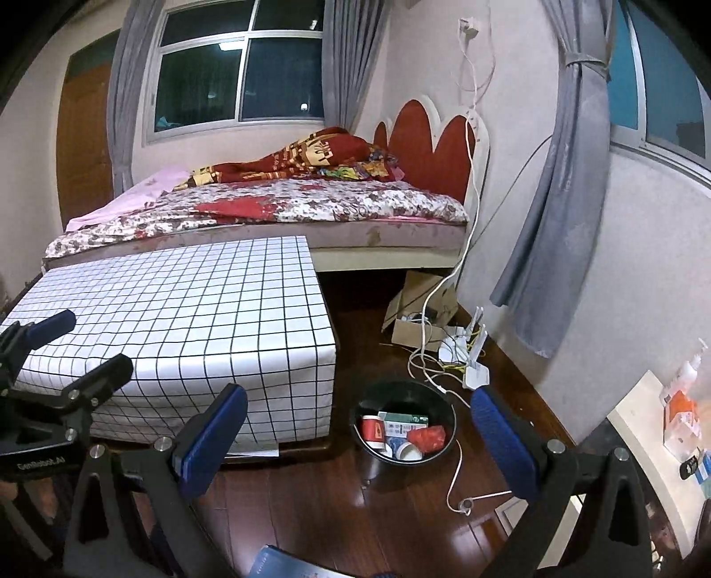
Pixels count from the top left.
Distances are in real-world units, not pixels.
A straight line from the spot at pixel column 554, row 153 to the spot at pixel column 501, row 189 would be 16.0 inches long.
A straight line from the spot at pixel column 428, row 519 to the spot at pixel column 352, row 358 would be 25.4 inches long.
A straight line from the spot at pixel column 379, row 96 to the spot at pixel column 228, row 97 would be 50.4 inches long.
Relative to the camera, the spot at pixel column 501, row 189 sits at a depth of 36.1 inches.
